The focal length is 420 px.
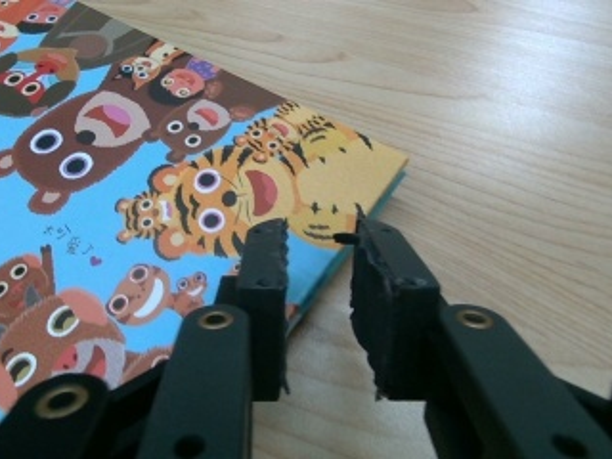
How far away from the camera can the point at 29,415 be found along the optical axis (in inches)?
1.98

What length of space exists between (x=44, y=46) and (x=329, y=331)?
167mm

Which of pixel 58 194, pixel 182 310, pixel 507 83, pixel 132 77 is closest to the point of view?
pixel 182 310

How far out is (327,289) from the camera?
0.136 meters

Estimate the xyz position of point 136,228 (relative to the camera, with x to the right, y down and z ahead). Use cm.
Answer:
(-5.2, 0.0, 12.4)

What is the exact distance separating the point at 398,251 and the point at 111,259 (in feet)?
0.273

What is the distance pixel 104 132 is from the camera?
145 millimetres

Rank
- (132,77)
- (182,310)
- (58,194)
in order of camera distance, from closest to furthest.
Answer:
1. (182,310)
2. (58,194)
3. (132,77)

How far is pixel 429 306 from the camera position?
72mm

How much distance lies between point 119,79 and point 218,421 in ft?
0.497

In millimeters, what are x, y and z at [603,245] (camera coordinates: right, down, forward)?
(100, 5, 144)

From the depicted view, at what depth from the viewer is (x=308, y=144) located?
5.55 inches

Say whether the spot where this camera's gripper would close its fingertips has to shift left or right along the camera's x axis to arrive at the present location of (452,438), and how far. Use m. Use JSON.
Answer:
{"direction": "right", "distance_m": 0.019}

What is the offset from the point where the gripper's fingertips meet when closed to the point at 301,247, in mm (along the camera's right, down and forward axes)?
(-5, -1, 8)

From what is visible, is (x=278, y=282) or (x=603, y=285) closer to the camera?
(x=278, y=282)

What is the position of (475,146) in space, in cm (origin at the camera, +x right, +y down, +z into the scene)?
(6.7, -3.3, 16.7)

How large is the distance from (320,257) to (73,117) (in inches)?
4.20

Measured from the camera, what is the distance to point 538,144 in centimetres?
16.7

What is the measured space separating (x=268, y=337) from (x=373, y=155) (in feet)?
0.274

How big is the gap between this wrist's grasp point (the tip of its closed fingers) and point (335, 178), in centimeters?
3.1

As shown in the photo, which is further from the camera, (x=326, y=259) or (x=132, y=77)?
(x=132, y=77)

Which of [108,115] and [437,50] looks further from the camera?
[437,50]

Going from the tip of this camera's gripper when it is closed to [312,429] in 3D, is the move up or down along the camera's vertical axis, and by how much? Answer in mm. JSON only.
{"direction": "down", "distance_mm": 49}

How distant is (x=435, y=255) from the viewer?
14.2 centimetres

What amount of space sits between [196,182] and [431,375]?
0.302ft

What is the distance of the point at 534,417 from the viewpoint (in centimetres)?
5.0

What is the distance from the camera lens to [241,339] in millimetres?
63
